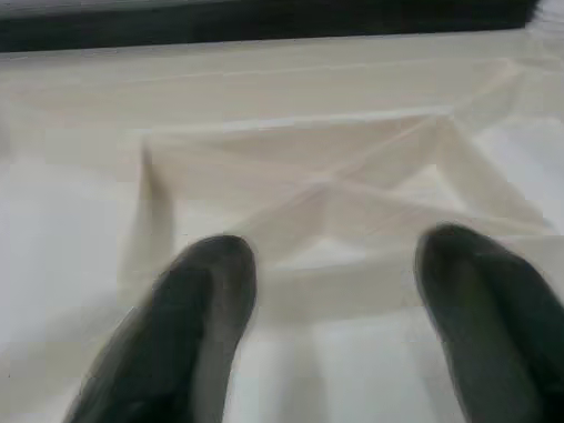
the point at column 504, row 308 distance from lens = 6.6 centimeters
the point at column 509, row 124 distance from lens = 28.4 centimeters
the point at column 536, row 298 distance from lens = 6.6 centimeters
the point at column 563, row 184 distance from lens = 22.7 centimeters
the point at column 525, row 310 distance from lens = 6.4 centimeters
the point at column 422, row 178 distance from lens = 24.8 centimeters
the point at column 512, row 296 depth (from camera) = 6.6 centimeters
